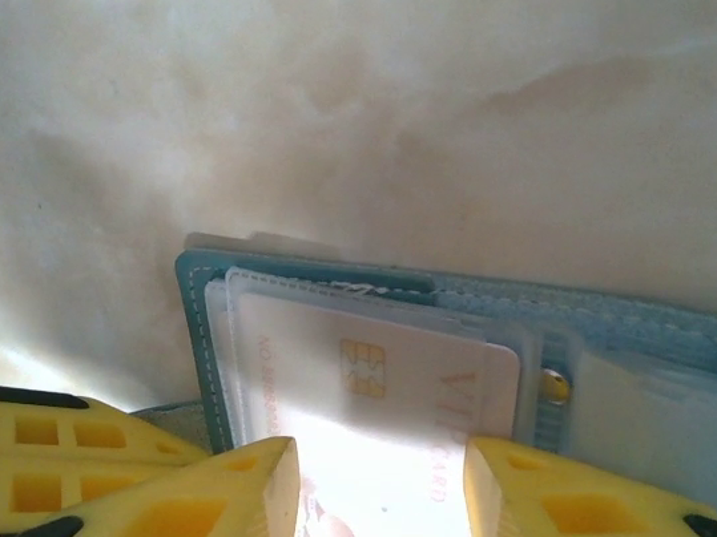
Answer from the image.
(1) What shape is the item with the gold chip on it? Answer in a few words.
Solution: A rectangle with rounded corners
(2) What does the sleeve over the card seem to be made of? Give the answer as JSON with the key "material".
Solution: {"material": "clear plastic"}
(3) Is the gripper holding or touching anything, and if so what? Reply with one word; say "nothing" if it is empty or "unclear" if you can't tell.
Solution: unclear
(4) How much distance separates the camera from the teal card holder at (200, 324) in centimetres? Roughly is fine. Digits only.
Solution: 12
